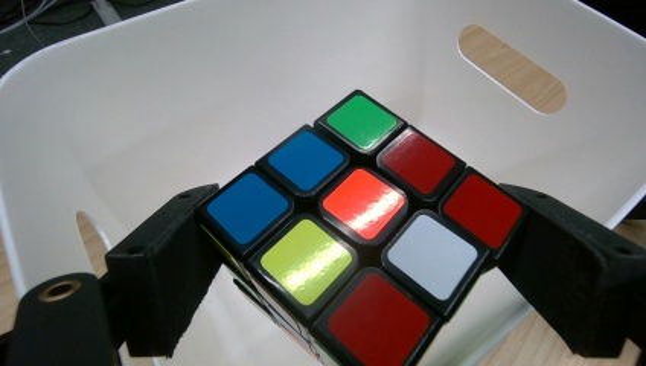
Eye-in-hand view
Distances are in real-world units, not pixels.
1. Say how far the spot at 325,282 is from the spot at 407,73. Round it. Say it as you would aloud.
Ten inches.
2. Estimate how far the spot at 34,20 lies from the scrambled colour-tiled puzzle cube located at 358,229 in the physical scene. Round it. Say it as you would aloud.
Seventy-six inches.
